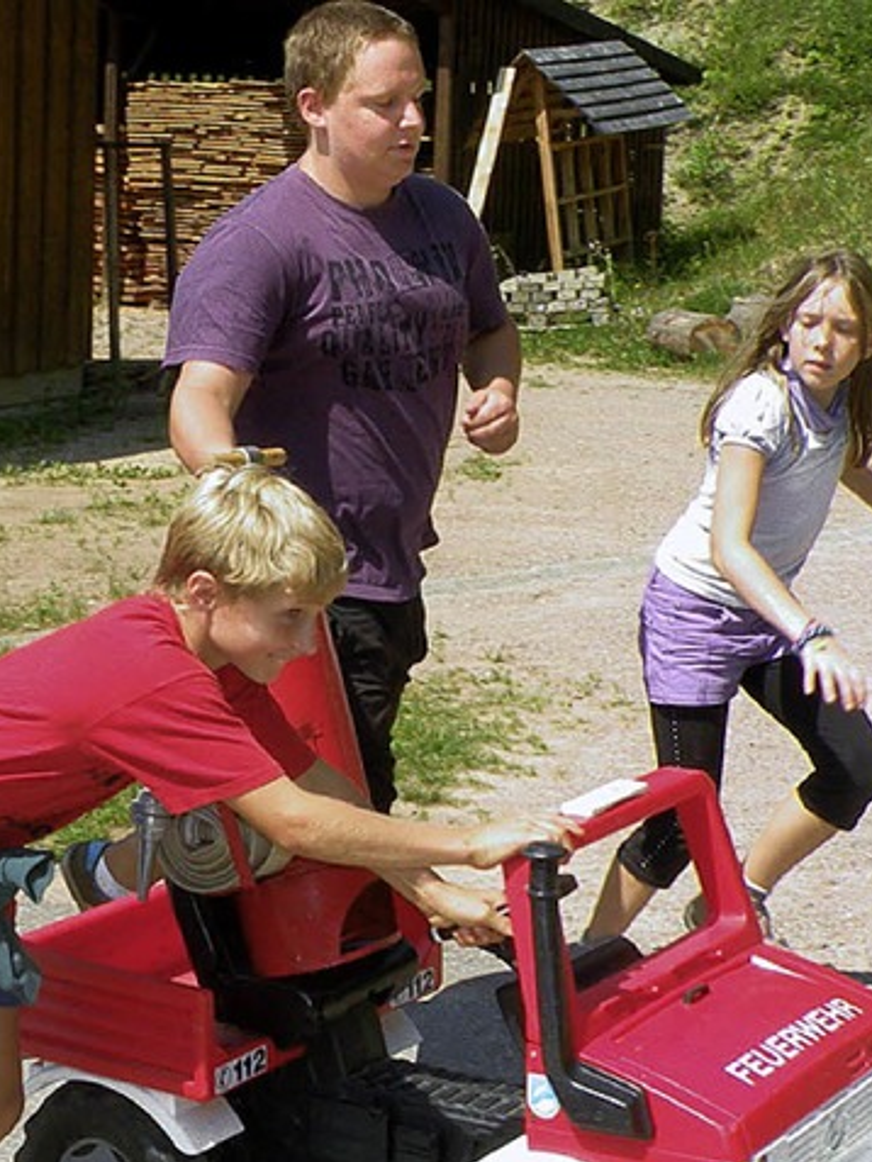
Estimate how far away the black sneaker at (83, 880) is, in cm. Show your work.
Edge pixels: (85, 840), (85, 911)
True size parallel to the image plane ≈ 13.1 cm
Size in pixels = 911 − 840 = 71 px
Focal length ≈ 2440 px
Depth = focal length × true size / size in pixels = 2440 × 13.1 / 71 = 450.2 cm
